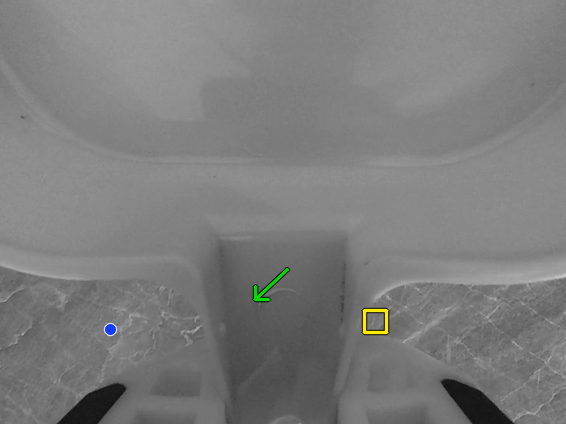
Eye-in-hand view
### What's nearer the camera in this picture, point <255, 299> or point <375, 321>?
point <255, 299>

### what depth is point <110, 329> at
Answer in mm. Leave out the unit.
185

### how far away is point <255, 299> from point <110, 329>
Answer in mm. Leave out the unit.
156

